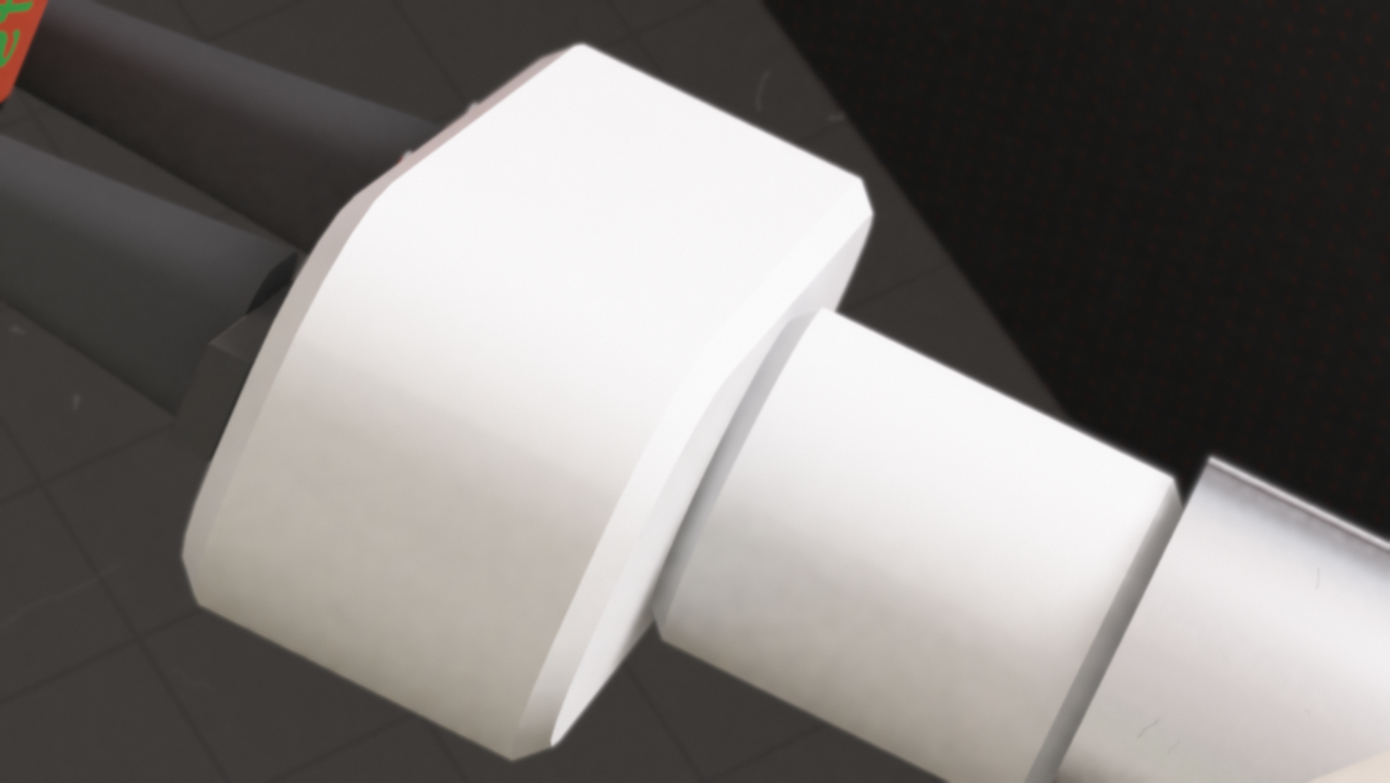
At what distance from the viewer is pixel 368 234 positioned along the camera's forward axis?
639 millimetres

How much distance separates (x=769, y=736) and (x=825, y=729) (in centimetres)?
1.1

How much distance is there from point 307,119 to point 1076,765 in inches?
5.49

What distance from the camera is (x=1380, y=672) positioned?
669mm

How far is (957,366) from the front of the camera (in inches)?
44.84

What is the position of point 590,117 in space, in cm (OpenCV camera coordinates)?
(-1.3, -3.5, 71.1)

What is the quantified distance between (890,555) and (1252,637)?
1.75 inches

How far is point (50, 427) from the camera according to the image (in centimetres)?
111.2

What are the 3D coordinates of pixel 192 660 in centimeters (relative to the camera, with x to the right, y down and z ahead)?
(-9.7, 5.2, 108.6)

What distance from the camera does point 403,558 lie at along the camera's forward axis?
25.03 inches

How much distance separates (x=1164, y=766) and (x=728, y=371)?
73 mm

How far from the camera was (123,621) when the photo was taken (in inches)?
42.89

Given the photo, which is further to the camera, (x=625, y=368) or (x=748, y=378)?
(x=748, y=378)

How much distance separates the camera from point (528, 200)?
0.67m

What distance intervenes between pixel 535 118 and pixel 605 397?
0.08 metres

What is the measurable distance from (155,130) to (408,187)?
9.5 centimetres

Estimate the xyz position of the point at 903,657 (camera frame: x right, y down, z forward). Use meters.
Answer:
(0.025, 0.032, 0.677)

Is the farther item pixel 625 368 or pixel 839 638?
pixel 839 638

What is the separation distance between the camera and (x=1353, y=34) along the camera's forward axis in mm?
1409

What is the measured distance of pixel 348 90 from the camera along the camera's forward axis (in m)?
1.16
